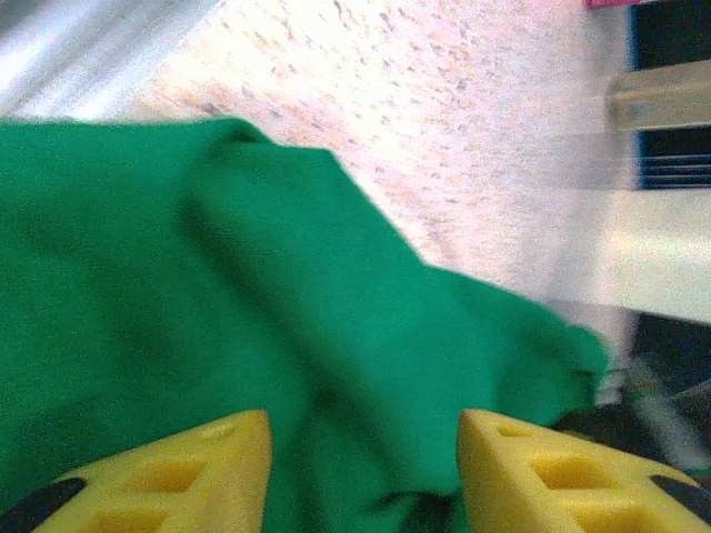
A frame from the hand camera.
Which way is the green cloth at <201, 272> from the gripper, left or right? left
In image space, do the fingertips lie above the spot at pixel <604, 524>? yes
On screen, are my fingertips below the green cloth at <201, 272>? yes
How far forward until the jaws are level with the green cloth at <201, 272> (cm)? 2.1
